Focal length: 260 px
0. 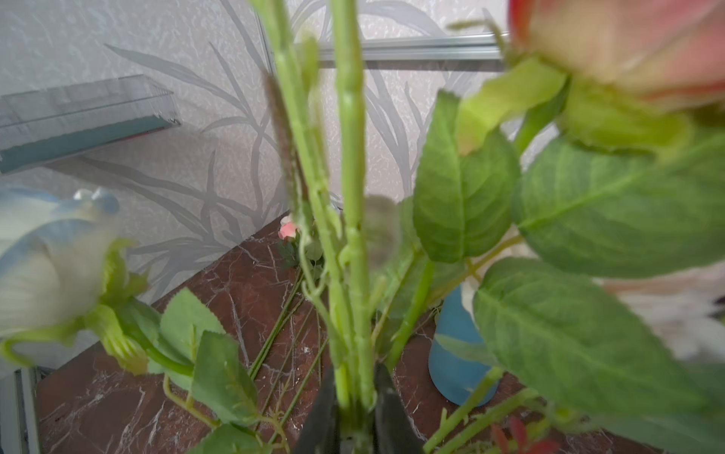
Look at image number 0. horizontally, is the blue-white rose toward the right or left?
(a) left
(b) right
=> a
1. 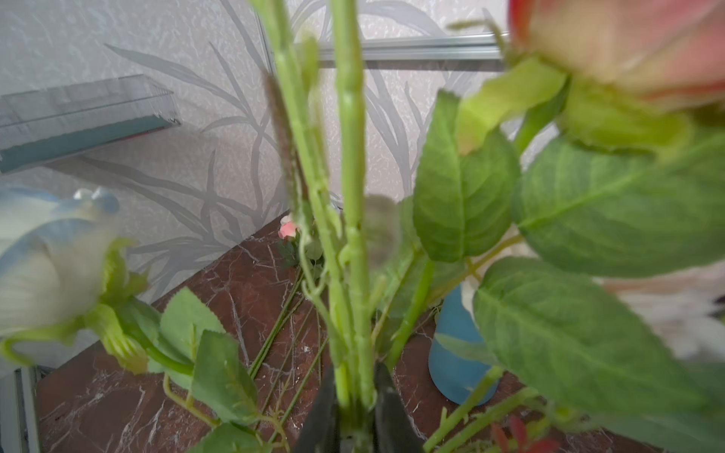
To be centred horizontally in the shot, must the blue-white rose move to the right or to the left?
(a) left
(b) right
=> b
